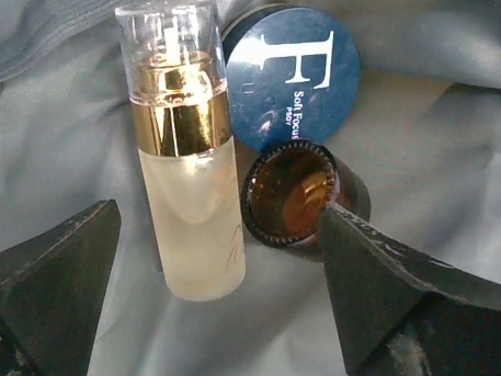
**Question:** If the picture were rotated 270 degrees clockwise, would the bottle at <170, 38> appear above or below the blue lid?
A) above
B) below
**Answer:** B) below

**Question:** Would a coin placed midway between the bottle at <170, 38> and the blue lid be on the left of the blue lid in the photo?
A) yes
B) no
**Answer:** A) yes

